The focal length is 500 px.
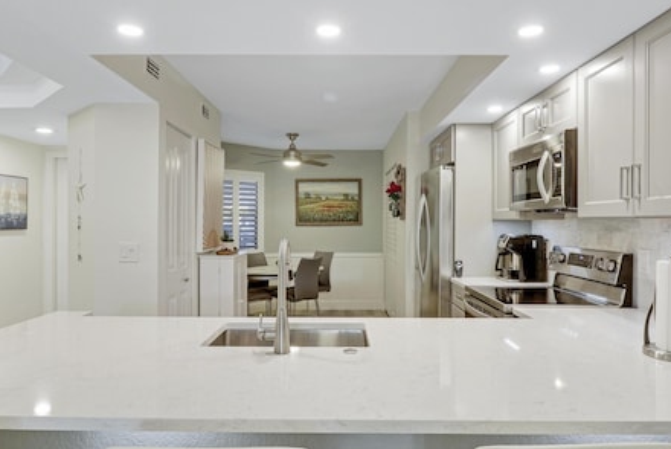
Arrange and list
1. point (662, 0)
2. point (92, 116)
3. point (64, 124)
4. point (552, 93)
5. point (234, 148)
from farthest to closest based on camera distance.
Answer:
point (234, 148)
point (64, 124)
point (92, 116)
point (552, 93)
point (662, 0)

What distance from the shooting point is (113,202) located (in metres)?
3.33

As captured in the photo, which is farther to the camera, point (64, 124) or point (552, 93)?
point (64, 124)

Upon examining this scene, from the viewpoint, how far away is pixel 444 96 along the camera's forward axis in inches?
151

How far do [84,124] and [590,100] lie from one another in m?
3.18

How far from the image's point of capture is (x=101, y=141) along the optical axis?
11.0 ft

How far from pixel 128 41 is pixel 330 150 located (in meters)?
5.53

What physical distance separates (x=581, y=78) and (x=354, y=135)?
415 centimetres

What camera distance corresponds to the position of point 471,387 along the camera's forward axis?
1284 millimetres

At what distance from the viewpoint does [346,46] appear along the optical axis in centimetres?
227

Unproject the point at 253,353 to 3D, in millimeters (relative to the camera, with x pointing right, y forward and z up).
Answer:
(-271, 1642, -431)

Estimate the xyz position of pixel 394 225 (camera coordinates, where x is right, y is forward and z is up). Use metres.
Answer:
(0.73, 6.12, -0.01)

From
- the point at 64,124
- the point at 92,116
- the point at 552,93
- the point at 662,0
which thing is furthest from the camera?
the point at 64,124

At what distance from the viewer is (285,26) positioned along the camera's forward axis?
2.06 m

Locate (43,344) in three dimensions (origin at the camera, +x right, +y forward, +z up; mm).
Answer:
(-1043, 1766, -429)

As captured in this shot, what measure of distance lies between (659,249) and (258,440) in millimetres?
2079

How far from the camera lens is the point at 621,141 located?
2.16 metres

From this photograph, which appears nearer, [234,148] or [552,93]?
[552,93]

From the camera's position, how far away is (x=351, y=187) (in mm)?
7711

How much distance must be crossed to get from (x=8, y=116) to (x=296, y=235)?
4.31 m

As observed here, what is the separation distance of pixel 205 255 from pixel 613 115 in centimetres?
326

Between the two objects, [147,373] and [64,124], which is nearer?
[147,373]

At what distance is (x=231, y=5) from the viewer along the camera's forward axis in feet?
6.15
